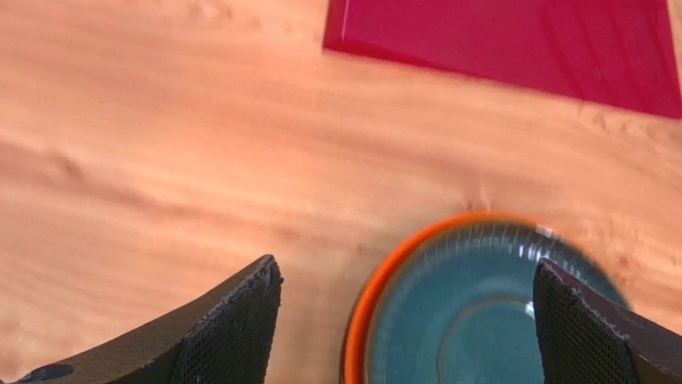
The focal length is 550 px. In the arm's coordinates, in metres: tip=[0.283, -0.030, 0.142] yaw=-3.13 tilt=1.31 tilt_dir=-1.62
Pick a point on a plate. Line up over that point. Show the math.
Plate: pixel (444, 380)
Where the gripper would land: (355, 341)
Gap right in the picture ≈ 0.042 m
Gap up in the picture ≈ -0.014 m
Picture right, in the arm's axes = (cos(yaw), sin(yaw)) = (cos(-3.13), sin(-3.13)) = (-1.000, -0.012)
Picture up, in the arm's axes = (-sin(yaw), cos(yaw)) = (0.012, -1.000)
Move = gap right × picture right + gap up × picture up = 0.042 × (-1.000, -0.012) + (-0.014) × (0.012, -1.000) = (-0.042, 0.013) m
Target = tip + move = (0.283, -0.030) + (-0.042, 0.013) = (0.241, -0.017) m
Length of the move = √((-0.042)² + 0.013²) = 0.044 m
Lined up to begin with (within 0.02 m)? 0.044 ≥ 0.02, so no
